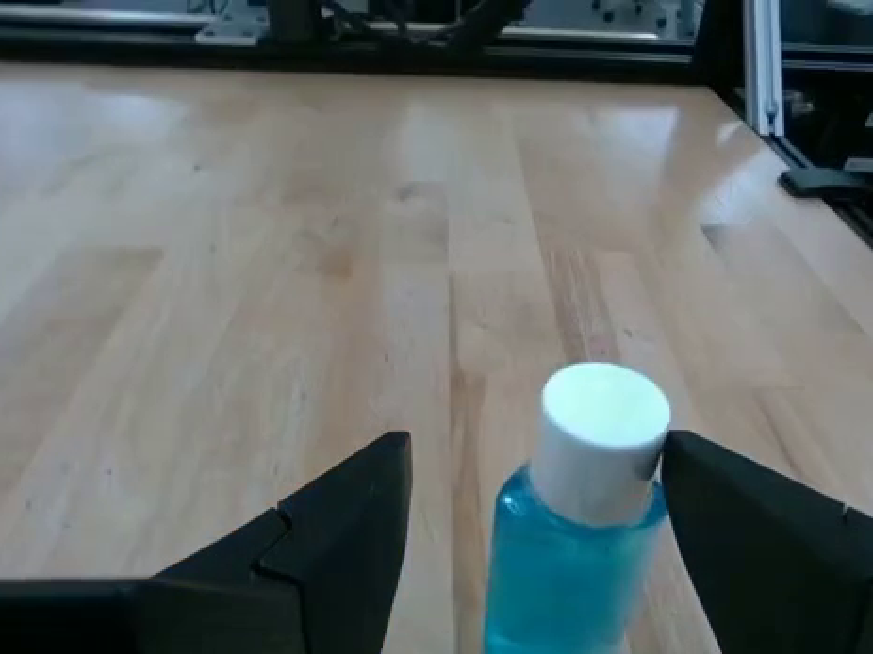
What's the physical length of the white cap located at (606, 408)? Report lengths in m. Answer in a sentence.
The object referred to as the white cap located at (606, 408) is roughly 0.029 m long.
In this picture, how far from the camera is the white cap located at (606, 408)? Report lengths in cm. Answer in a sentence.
The white cap located at (606, 408) has a depth from the camera of 10.6 cm.
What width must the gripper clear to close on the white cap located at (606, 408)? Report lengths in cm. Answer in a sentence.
The white cap located at (606, 408) measures 2.0 cm across.
